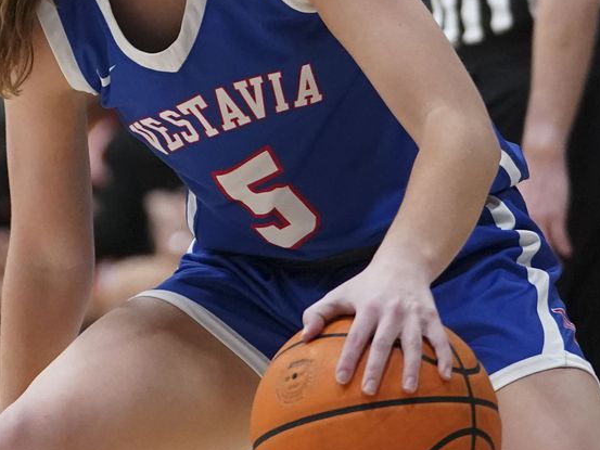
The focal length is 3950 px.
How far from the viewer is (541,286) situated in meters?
5.41

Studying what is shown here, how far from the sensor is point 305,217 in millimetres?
5470

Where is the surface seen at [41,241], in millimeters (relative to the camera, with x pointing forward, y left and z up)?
(5639, 368, -23)

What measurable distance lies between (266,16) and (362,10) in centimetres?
27

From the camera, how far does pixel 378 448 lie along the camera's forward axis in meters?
4.55

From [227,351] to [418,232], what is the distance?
790 mm

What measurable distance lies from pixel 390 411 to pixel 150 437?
0.74 metres

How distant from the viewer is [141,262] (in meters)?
12.0

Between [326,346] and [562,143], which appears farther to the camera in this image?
[562,143]

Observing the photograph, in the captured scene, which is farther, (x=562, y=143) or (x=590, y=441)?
(x=562, y=143)

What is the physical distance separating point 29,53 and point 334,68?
0.45 m

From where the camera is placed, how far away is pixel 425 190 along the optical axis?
4.81m

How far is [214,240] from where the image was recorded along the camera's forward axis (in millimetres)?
5734

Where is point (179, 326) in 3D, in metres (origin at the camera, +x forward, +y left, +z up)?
(5.42, 0.17, -0.14)

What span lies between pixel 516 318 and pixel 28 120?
0.82 m

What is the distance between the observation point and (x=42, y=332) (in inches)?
224

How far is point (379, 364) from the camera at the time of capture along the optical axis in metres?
4.48

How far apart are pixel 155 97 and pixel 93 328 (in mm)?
326

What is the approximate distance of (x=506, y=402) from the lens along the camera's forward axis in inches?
199

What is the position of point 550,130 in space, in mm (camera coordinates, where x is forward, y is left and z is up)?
(6385, -406, 153)

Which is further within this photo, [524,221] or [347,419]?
[524,221]
